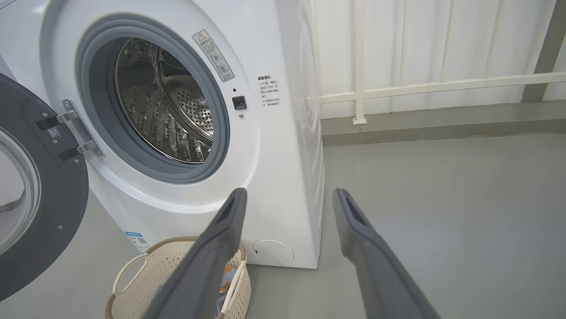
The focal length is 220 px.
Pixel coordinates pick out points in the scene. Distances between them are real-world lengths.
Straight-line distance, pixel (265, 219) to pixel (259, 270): 8.0 inches.
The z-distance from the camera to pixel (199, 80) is 14.2 inches.
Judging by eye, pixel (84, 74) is 16.0 inches from the camera.
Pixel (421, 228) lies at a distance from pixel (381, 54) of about 30.7 inches.
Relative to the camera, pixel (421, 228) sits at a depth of 24.3 inches.
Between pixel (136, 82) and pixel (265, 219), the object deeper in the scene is pixel (136, 82).
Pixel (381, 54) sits 39.3 inches from the camera.
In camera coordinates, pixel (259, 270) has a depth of 23.4 inches.
